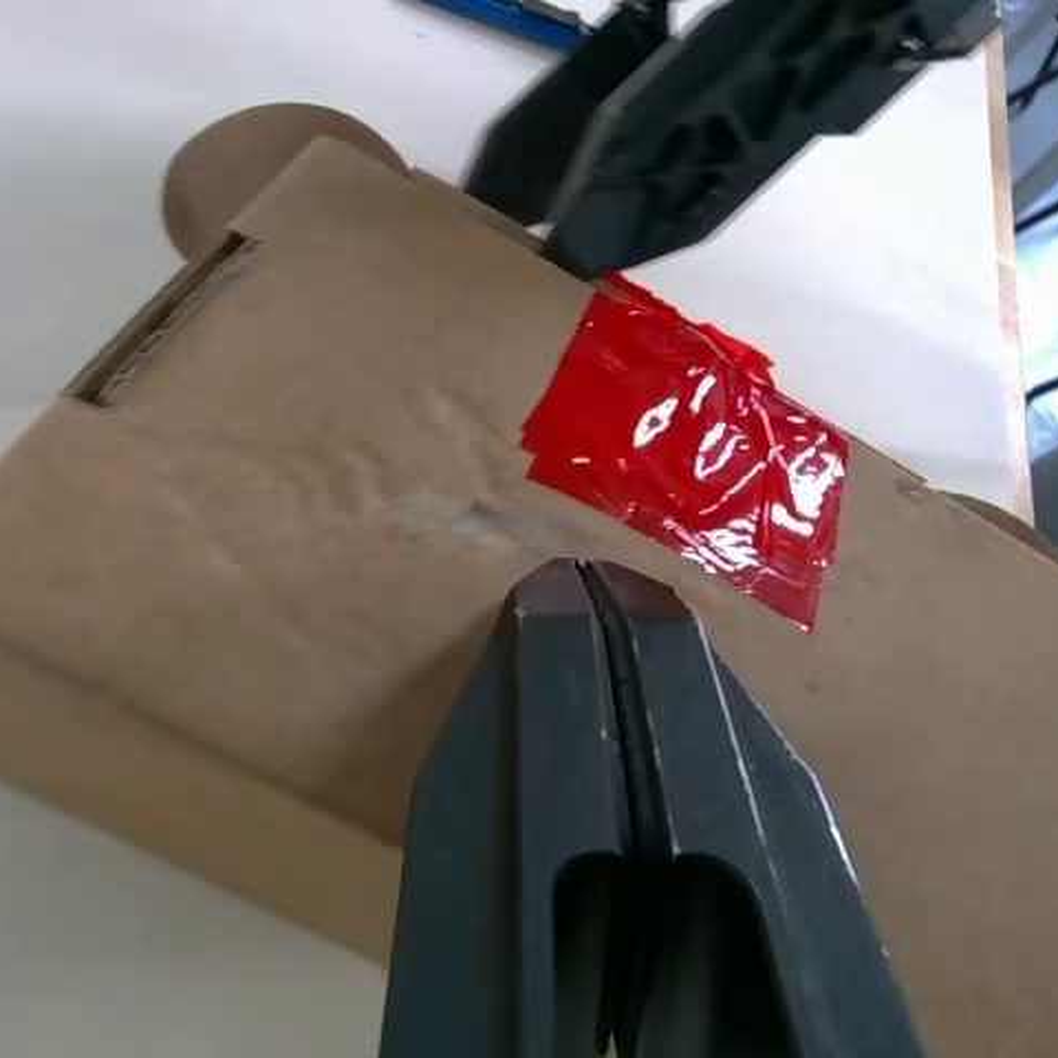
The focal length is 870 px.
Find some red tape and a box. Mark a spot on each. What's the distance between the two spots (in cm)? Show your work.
Red tape: pixel (662, 424), depth ≈ 12.5 cm
Box: pixel (201, 618), depth ≈ 8.8 cm
Difference across the image ≈ 5.8 cm
Depth difference = 12.5 − 8.8 = 3.7 cm
Total distance = √(difference across the image² + depth difference²) = √(5.8² + 3.7²) = 6.9 cm
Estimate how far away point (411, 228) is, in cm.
12.5
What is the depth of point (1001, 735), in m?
0.118
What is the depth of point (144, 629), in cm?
8.5
